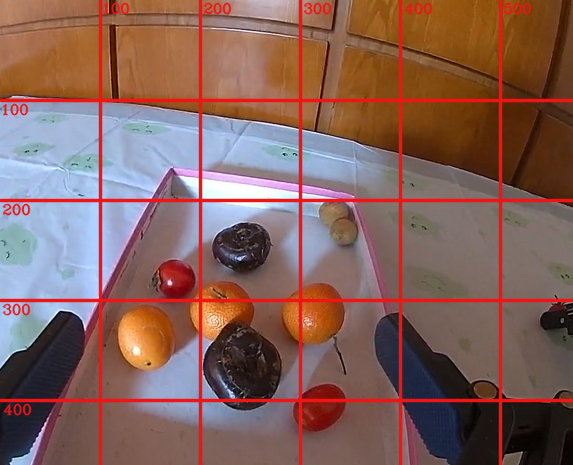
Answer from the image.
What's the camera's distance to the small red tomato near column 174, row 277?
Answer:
8.8 in
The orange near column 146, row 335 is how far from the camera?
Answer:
6.8 in
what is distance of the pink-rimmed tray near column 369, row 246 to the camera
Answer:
11.2 in
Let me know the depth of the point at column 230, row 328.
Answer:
7.3 in
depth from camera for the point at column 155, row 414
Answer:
6.6 in
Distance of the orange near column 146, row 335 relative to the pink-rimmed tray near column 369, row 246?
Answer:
7.4 in
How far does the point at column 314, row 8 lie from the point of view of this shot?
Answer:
17.1 in
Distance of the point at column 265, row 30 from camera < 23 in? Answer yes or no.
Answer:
yes
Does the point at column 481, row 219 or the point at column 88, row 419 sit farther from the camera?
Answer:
the point at column 481, row 219
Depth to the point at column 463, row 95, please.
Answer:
18.9 in
